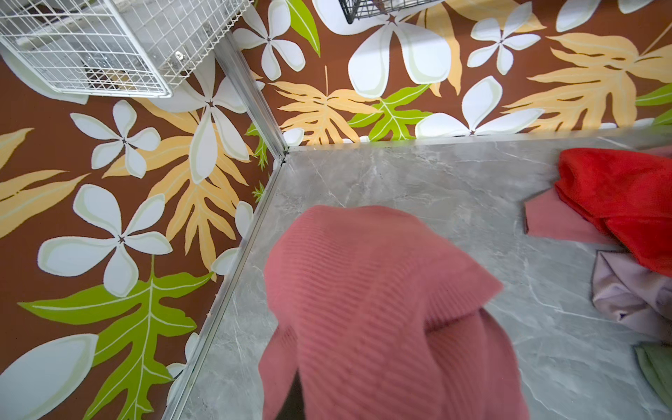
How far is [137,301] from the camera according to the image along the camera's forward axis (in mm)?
348

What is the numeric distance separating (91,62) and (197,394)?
43.0 centimetres

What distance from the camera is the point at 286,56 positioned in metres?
0.475

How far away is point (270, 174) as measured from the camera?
65.4 centimetres

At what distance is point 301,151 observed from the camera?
612 mm

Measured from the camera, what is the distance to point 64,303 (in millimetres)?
273

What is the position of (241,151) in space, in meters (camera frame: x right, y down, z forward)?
(-0.216, -0.122, 0.548)

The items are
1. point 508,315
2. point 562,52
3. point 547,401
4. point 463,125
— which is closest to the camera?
point 547,401

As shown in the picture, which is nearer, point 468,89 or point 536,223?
point 536,223

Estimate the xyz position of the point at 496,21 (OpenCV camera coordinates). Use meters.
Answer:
(0.246, -0.265, 0.358)

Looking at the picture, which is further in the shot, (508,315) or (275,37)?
(275,37)

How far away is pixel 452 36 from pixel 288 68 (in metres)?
0.308

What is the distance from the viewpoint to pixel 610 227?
11.99 inches

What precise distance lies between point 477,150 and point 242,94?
0.511 metres

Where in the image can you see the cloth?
[363, 291]

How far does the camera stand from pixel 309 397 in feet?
0.199

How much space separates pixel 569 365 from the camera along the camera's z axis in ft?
0.887

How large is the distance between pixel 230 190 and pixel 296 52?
0.983ft
